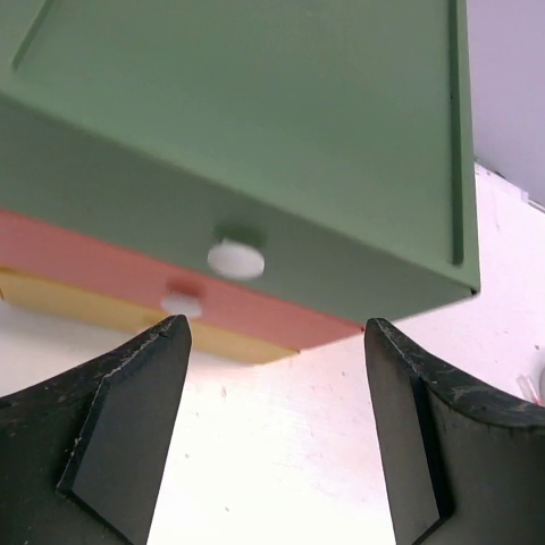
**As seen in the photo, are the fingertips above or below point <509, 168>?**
Below

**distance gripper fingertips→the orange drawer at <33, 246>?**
12.2 cm

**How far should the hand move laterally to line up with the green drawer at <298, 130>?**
Right 0.7 cm

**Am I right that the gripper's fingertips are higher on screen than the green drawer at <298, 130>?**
No

